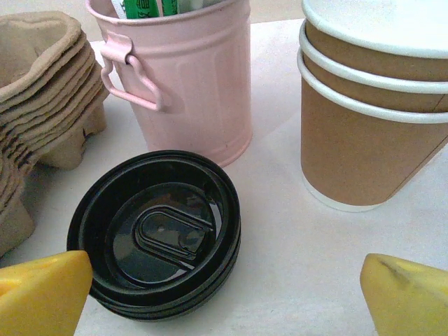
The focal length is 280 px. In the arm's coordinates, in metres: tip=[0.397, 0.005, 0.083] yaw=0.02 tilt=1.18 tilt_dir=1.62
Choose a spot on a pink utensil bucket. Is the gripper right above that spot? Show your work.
Pink utensil bucket: at (189, 77)
Spot straight below the gripper: (236, 315)
Offset right in the picture ≈ -0.019 m
Offset up in the picture ≈ 0.098 m
Picture right, in the arm's axes = (cos(yaw), sin(yaw)) = (cos(0.02), sin(0.02)) = (1.000, 0.020)
Picture up, in the arm's axes = (-sin(yaw), cos(yaw)) = (-0.020, 1.000)
Move = offset right × picture right + offset up × picture up = -0.019 × (1.000, 0.020) + 0.098 × (-0.020, 1.000) = (-0.021, 0.098) m
Target = tip + move = (0.397, 0.005) + (-0.021, 0.098) = (0.376, 0.103) m
Distance to move = √((-0.021)² + 0.098²) = 0.100 m
Lined up (within 0.02 m)? 0.100 ≥ 0.02, so no
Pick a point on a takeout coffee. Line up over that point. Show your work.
Takeout coffee: at (155, 234)
Spot straight below the gripper: (236, 315)
Offset right in the picture ≈ -0.042 m
Offset up in the picture ≈ 0.036 m
Picture right, in the arm's axes = (cos(yaw), sin(yaw)) = (cos(0.02), sin(0.02)) = (1.000, 0.020)
Picture up, in the arm's axes = (-sin(yaw), cos(yaw)) = (-0.020, 1.000)
Move = offset right × picture right + offset up × picture up = -0.042 × (1.000, 0.020) + 0.036 × (-0.020, 1.000) = (-0.043, 0.035) m
Target = tip + move = (0.397, 0.005) + (-0.043, 0.035) = (0.354, 0.040) m
Distance to move = √((-0.043)² + 0.035²) = 0.055 m
Lined up to begin with (within 0.02 m)? 0.055 ≥ 0.02, so no
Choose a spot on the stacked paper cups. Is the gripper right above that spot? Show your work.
Stacked paper cups: at (371, 133)
Spot straight below the gripper: (236, 315)
Offset right in the picture ≈ 0.063 m
Offset up in the picture ≈ 0.052 m
Picture right, in the arm's axes = (cos(yaw), sin(yaw)) = (cos(0.02), sin(0.02)) = (1.000, 0.020)
Picture up, in the arm's axes = (-sin(yaw), cos(yaw)) = (-0.020, 1.000)
Move = offset right × picture right + offset up × picture up = 0.063 × (1.000, 0.020) + 0.052 × (-0.020, 1.000) = (0.062, 0.053) m
Target = tip + move = (0.397, 0.005) + (0.062, 0.053) = (0.459, 0.058) m
Distance to move = √(0.062² + 0.053²) = 0.082 m
Lined up (within 0.02 m)? 0.082 ≥ 0.02, so no
